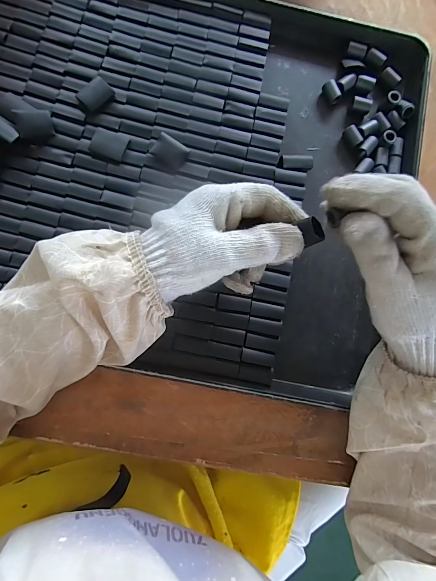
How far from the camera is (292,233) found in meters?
0.214

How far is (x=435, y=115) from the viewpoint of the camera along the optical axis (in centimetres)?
35.6

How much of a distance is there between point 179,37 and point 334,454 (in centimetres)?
44.2

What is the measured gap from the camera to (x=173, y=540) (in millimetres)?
257

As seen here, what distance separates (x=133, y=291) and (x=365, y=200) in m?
0.152

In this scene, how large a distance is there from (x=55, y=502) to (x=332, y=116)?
527 mm

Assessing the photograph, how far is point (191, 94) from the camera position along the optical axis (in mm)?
317

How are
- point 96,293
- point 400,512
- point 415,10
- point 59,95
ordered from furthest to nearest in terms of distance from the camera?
point 415,10 → point 59,95 → point 400,512 → point 96,293

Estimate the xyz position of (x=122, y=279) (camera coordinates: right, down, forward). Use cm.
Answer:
(-5.9, -0.7, 19.5)

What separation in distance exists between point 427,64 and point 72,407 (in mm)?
499

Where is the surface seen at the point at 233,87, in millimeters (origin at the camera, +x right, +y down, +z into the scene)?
(16, -207, 320)

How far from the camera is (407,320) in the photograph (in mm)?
196

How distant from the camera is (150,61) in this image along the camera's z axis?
0.318 m

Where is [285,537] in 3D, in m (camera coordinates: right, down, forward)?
(0.088, 0.324, 0.413)

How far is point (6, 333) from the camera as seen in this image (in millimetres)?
215

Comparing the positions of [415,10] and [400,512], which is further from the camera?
[415,10]

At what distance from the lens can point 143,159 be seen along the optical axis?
0.998 ft

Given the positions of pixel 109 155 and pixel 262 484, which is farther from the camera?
pixel 262 484

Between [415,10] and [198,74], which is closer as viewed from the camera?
[198,74]

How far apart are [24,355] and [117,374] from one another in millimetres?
87

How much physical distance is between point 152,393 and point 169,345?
0.051 m

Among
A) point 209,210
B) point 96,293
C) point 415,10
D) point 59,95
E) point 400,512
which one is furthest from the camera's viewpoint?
point 415,10

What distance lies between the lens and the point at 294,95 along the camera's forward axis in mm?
342
